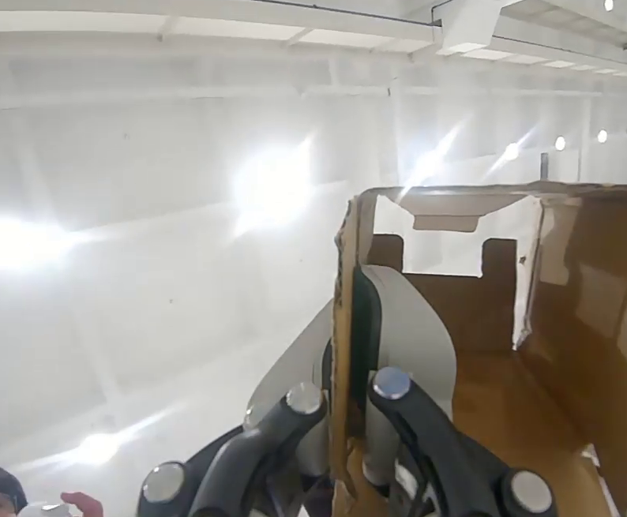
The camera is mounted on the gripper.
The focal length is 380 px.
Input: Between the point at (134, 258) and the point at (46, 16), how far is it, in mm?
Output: Straight line: 1956 millimeters.
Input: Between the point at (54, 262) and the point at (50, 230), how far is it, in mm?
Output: Straight line: 272 millimeters.
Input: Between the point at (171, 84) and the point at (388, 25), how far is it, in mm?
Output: Straight line: 2344 millimeters.
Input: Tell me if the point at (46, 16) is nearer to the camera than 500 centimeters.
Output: Yep
